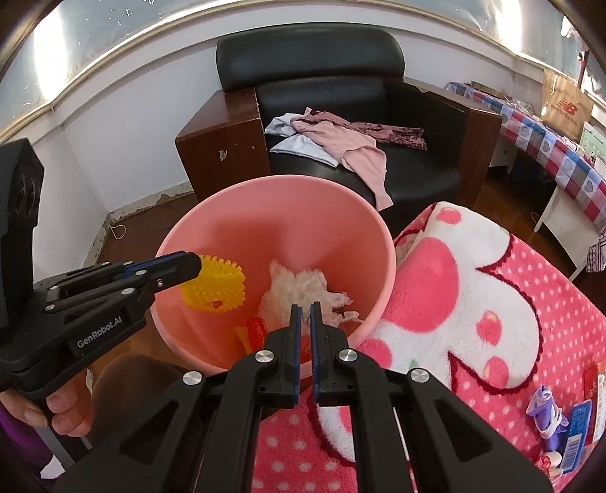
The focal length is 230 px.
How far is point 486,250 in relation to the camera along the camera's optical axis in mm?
193

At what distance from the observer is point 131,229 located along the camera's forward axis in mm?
1143

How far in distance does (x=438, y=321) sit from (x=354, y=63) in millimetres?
1017

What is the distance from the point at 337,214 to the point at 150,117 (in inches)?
48.19

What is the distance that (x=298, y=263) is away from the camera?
0.359 m

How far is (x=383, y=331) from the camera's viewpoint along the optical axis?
159mm

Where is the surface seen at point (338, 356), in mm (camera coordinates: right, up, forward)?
(13, -39, 80)

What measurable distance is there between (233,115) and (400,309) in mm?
477

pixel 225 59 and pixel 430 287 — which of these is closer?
pixel 430 287

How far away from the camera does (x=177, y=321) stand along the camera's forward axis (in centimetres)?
18.5

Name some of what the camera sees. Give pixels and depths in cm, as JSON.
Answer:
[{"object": "black armchair", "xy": [340, 87], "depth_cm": 76.6}, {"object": "pink bucket", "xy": [340, 197], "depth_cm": 24.7}, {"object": "pink dotted blanket", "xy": [474, 288], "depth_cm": 17.4}]

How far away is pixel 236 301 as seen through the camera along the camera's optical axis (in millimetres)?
194

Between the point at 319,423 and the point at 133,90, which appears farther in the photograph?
the point at 133,90

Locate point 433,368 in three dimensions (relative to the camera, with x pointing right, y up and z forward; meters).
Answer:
(0.099, -0.091, 0.143)

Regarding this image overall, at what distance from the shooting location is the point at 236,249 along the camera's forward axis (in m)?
0.307

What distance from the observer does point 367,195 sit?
0.539 m

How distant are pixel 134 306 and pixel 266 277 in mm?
280

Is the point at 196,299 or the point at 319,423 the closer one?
the point at 319,423
